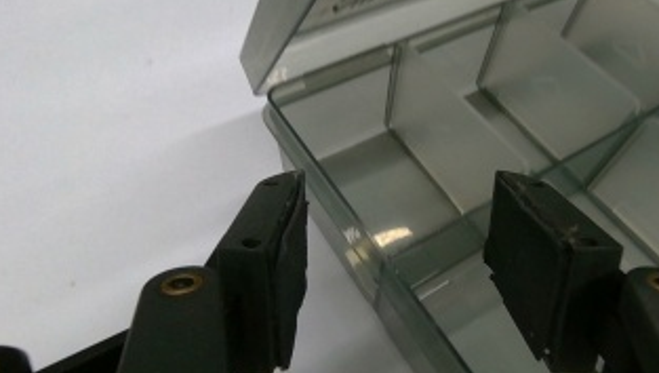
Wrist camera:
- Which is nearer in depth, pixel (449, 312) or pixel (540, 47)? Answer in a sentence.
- The nearer one is pixel (449, 312).
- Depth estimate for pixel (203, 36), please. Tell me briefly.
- About 8.7 in.
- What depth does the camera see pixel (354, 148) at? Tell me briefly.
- Somewhere near 7.1 in.
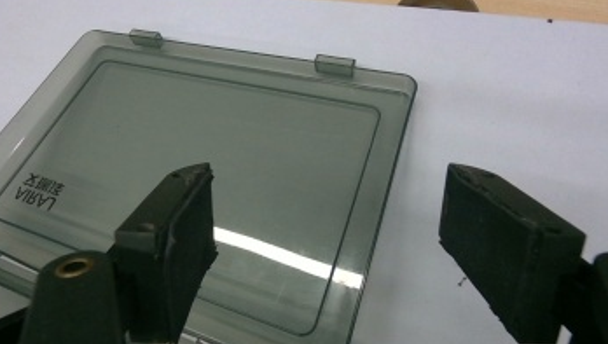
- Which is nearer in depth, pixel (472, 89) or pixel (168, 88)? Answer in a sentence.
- The nearer one is pixel (472, 89).
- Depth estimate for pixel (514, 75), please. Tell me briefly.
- About 7.0 in.
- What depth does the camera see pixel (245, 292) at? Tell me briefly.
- Somewhere near 6.6 in.
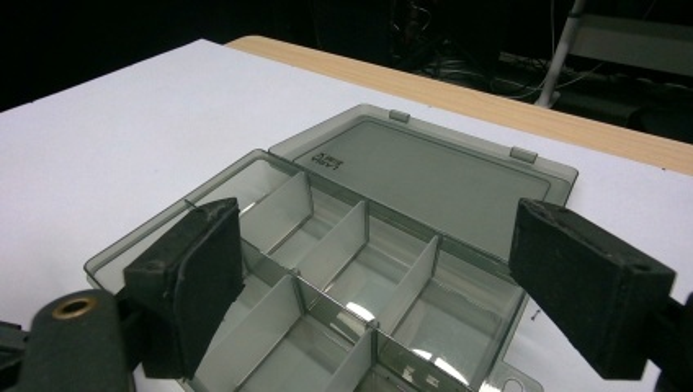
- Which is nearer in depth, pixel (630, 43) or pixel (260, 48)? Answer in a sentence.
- The nearer one is pixel (260, 48).
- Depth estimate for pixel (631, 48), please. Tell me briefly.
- About 48.3 in.
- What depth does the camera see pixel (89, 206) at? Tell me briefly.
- Somewhere near 11.2 in.
